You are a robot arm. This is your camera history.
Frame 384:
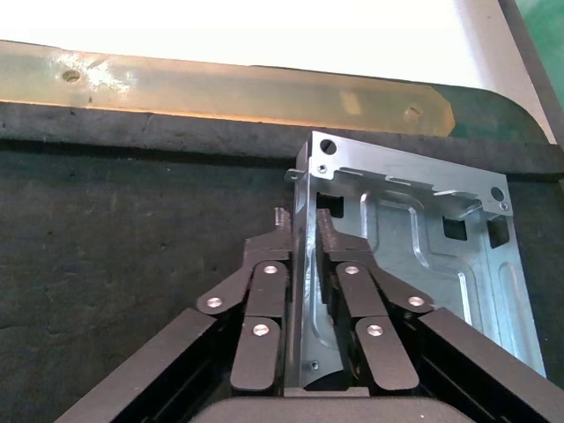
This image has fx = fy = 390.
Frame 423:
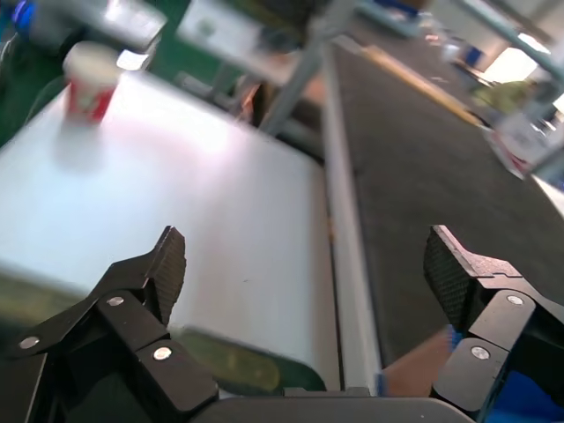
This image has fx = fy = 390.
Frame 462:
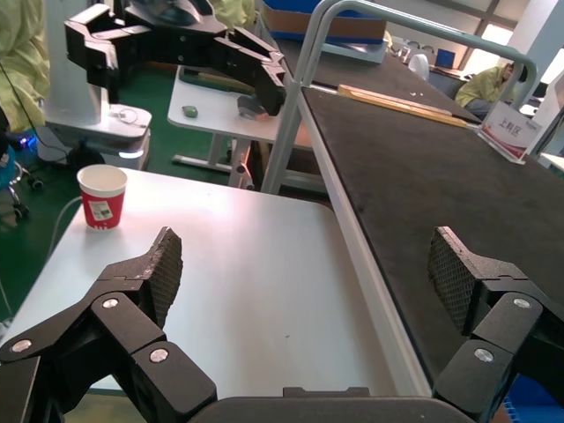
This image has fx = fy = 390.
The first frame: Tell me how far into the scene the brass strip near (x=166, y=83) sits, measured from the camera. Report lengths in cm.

19.7cm

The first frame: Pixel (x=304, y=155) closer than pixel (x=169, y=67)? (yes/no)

yes

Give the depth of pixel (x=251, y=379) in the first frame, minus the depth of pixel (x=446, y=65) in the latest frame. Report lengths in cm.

-440.0cm

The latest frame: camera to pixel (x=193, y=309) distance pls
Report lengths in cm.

63.3cm

